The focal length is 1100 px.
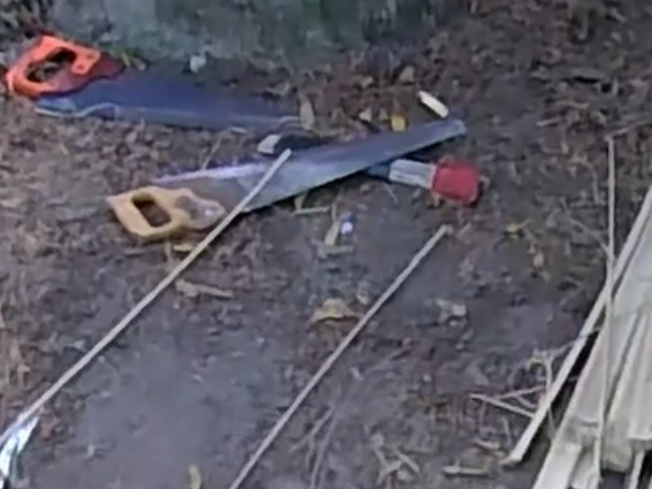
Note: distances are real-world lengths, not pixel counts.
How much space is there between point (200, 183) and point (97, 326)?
0.946 ft

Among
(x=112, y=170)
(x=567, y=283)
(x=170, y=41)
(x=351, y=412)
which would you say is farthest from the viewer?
(x=170, y=41)

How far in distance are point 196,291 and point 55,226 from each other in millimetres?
238

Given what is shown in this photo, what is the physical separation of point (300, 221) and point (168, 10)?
0.49 m

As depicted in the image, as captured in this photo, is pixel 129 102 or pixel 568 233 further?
pixel 129 102

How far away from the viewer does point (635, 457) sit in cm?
120.5

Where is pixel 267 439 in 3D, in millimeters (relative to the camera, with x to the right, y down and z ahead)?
(-69, 228, 1278)

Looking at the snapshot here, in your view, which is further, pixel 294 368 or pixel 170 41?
pixel 170 41

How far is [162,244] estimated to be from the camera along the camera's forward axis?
1512 millimetres

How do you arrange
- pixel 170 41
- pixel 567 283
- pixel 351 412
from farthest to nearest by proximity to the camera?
pixel 170 41, pixel 567 283, pixel 351 412

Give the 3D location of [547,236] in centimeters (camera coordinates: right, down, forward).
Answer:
(30.6, -1.1, 151.8)

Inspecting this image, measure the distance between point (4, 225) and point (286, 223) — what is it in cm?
39.4

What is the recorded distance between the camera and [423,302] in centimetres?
143.8

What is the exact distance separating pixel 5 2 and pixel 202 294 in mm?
726

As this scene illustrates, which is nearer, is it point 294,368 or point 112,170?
point 294,368

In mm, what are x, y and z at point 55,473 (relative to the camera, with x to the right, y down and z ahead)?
(-306, 260, 1239)

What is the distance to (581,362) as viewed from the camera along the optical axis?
133.0 centimetres

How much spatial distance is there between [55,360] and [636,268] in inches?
29.56

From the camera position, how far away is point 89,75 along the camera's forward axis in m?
1.77

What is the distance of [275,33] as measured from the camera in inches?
72.00

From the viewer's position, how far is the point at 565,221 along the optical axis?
1530 millimetres

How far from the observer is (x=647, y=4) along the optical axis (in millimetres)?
1821

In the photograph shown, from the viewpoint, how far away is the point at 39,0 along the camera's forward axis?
1866 millimetres
